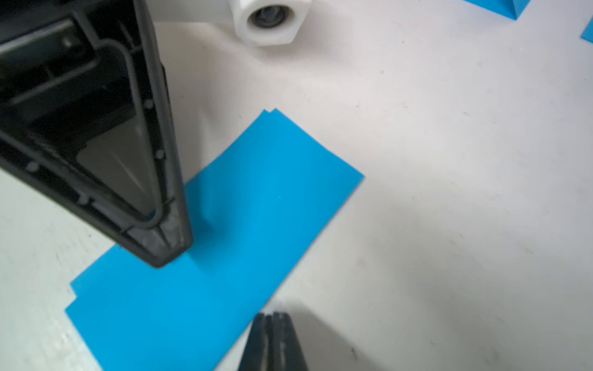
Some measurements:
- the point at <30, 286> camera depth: 9.9 cm
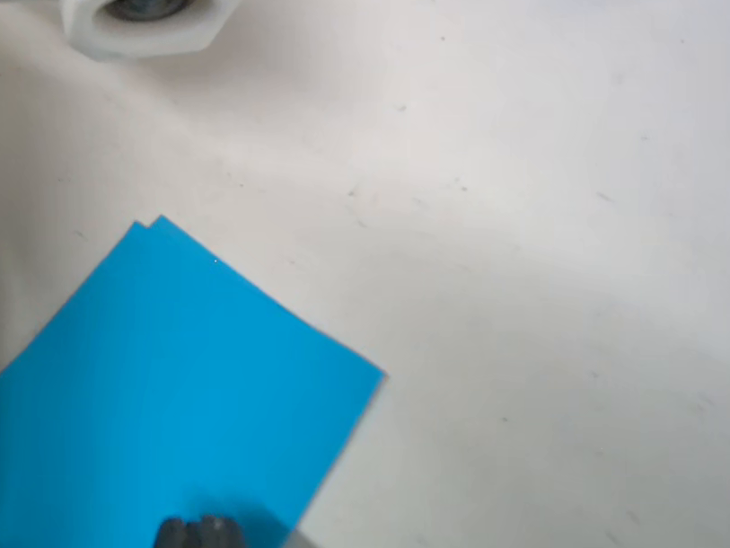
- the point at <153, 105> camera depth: 14.6 cm
